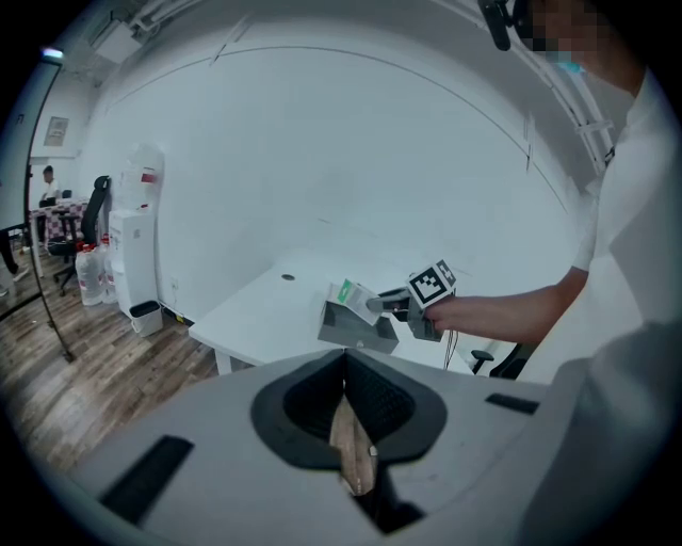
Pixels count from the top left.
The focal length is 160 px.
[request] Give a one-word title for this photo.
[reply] Workspace
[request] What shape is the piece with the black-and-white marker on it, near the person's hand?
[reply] Roughly a cube
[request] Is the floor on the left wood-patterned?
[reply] Yes, it has a wood-plank look.
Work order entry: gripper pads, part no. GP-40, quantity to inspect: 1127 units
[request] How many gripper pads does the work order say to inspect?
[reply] The work order says to inspect 1127 units.
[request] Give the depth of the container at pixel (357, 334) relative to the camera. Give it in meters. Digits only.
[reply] 0.417
